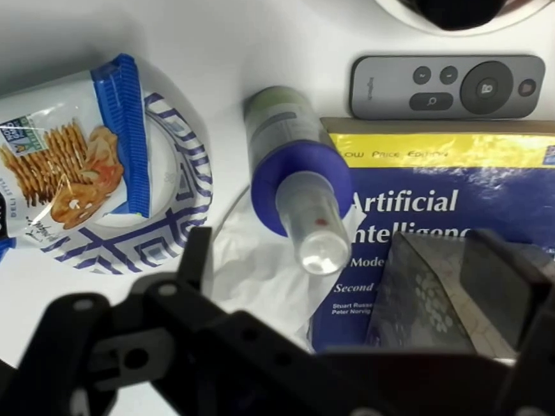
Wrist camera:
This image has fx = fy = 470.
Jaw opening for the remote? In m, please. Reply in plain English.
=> 0.045 m wide.
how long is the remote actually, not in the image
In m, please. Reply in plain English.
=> Somewhere around 0.139 m.
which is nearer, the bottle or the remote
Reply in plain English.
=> The closer one is the bottle.
